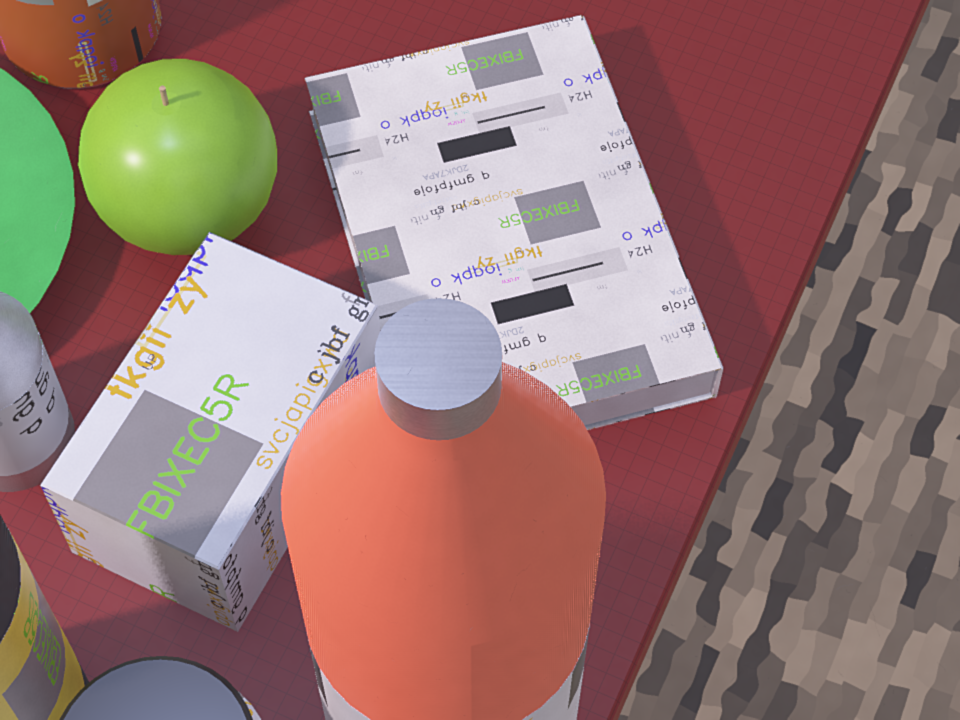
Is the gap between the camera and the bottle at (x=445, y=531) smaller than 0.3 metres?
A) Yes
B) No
B) No
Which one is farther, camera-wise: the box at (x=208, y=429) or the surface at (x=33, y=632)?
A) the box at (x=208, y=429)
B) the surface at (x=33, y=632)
A) the box at (x=208, y=429)
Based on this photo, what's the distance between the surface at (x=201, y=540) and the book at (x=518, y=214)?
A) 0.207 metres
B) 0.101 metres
A) 0.207 metres
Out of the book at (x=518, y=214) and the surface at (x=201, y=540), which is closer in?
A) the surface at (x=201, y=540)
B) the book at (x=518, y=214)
A) the surface at (x=201, y=540)
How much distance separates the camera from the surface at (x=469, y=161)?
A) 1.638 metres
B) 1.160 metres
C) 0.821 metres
C) 0.821 metres
